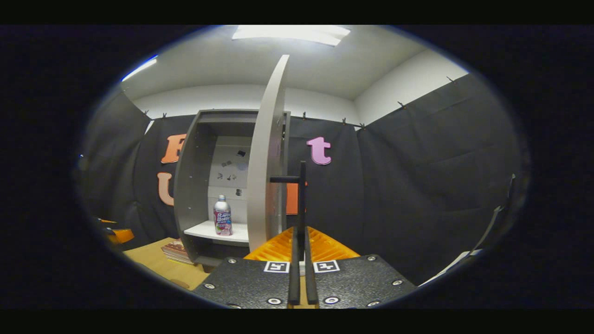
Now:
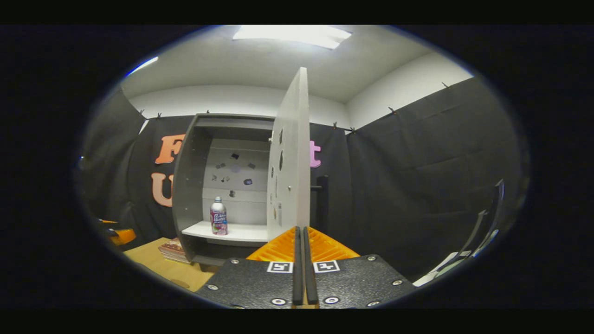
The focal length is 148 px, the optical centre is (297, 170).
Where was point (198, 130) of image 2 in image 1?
[201, 127]
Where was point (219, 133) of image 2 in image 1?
[224, 130]
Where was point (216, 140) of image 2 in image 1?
[221, 138]
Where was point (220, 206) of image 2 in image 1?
[224, 205]
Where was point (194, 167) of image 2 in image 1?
[197, 165]
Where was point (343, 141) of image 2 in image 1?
[353, 137]
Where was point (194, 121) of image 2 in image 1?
[197, 118]
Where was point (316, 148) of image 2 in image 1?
[325, 144]
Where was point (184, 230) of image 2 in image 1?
[186, 230]
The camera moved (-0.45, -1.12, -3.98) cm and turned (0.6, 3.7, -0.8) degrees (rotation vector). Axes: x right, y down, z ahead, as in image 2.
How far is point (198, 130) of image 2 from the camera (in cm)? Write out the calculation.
Match in image 1: (201, 127)
Lens distortion: too large to triangulate
Depth ≈ 62.0 cm
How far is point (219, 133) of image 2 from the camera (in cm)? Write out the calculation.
Match in image 1: (224, 130)
Lens distortion: too large to triangulate
Depth ≈ 75.3 cm
